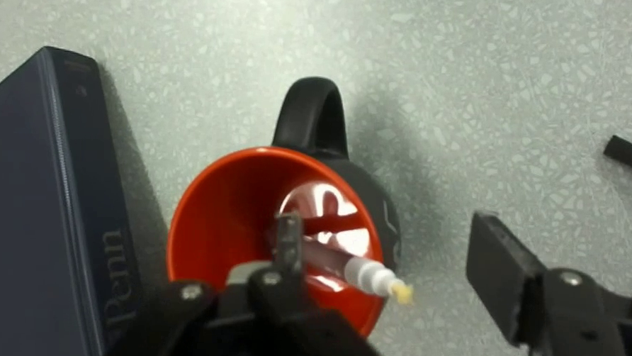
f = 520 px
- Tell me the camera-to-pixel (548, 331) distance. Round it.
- Roughly 10 cm.
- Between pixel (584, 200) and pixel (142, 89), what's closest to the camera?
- Pixel (584, 200).
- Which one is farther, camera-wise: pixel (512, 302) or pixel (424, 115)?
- Pixel (424, 115).
